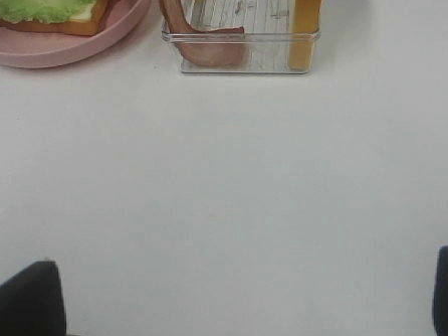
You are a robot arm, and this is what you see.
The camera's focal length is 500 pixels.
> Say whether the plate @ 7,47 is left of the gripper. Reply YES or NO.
YES.
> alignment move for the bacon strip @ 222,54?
Left 0.9 cm and up 0.1 cm.
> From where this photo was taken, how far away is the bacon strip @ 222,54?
Approx. 42.9 cm.
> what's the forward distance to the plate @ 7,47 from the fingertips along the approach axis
Approx. 38.5 cm.
